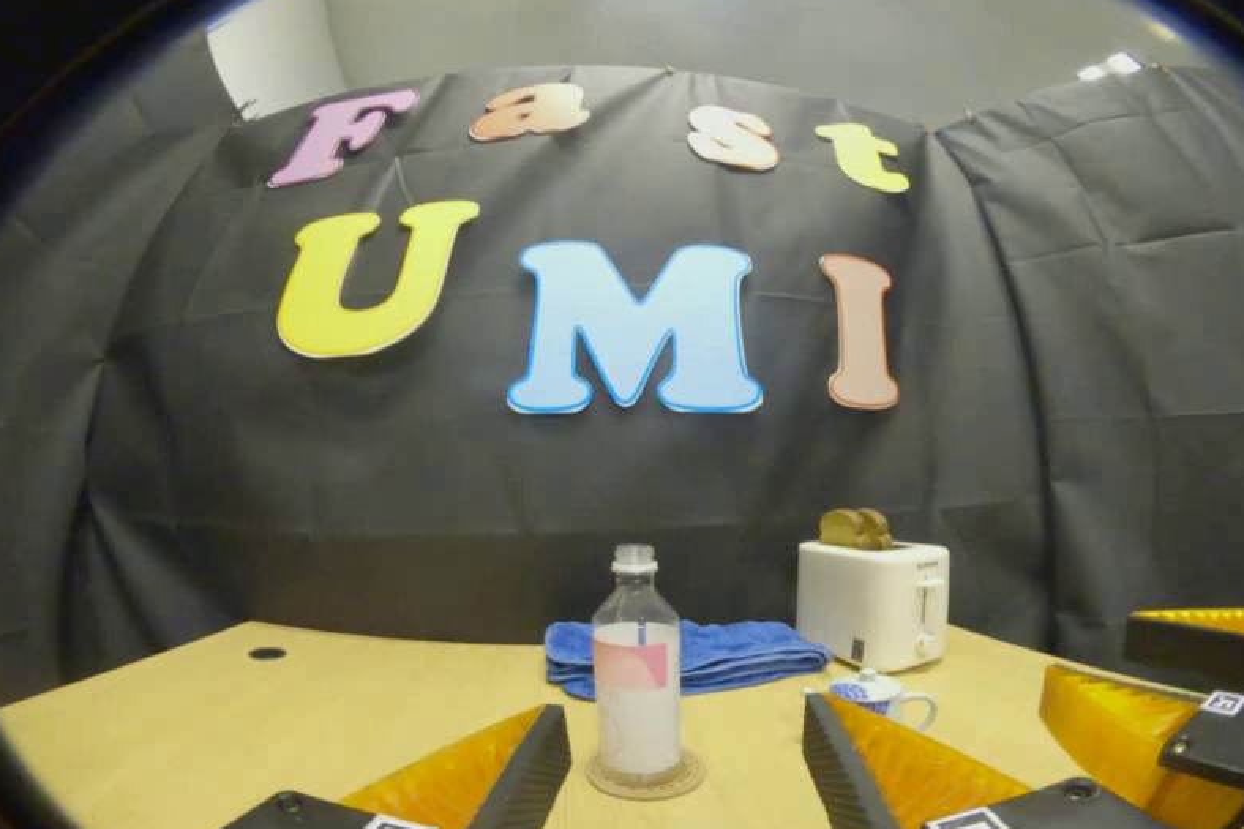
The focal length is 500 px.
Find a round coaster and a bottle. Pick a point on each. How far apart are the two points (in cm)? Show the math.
Round coaster: pixel (668, 783), depth ≈ 33.0 cm
Bottle: pixel (633, 626), depth ≈ 32.4 cm
Difference across the image ≈ 15.7 cm
Depth difference = 33.0 - 32.4 = 0.6 cm
Straight-line distance = √(difference across the image² + depth difference²) = √(15.7² + 0.6²) = 15.7 cm
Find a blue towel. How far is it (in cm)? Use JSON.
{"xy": [739, 654], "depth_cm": 56.6}
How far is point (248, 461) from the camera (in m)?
0.601
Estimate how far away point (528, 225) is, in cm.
71.1
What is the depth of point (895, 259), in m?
0.827
